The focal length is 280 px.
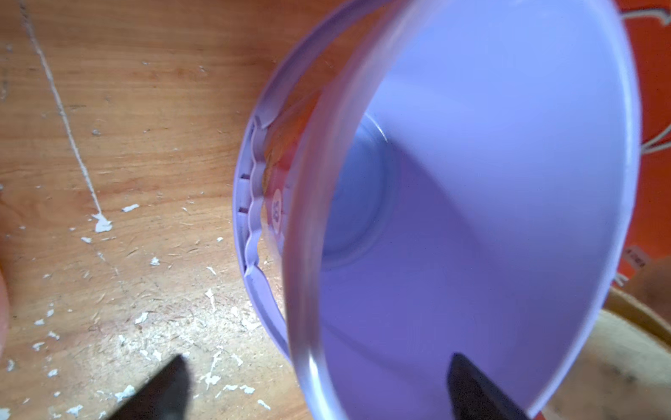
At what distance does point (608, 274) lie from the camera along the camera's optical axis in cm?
18.6

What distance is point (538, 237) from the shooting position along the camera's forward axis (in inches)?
8.03

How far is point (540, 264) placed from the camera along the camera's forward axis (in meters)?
0.20

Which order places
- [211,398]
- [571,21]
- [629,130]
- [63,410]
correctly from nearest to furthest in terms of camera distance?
[571,21] → [629,130] → [63,410] → [211,398]

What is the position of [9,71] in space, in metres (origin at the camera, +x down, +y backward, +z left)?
(-0.078, -0.156, 0.196)

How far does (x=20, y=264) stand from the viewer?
0.17 m

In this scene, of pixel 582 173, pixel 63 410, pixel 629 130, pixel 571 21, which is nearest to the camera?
pixel 571 21

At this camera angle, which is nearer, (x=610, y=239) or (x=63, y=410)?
(x=610, y=239)

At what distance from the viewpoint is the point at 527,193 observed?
0.20 metres

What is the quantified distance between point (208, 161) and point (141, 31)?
0.09 meters

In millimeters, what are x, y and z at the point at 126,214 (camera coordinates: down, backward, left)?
(3, -200, 155)

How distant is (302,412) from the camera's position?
12.51 inches

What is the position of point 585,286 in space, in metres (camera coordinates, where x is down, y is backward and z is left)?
(0.045, -0.191, -0.156)

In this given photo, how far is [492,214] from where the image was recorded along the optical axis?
222 mm

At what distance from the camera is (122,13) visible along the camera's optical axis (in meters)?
0.18

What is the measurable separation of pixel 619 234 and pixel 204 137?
11.00 inches

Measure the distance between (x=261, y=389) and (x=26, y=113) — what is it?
282 mm

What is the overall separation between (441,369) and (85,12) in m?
0.32

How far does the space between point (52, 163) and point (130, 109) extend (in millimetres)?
58

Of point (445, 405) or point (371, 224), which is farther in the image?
point (371, 224)

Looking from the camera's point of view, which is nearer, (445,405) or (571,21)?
(571,21)

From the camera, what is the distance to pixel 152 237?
21.2 cm
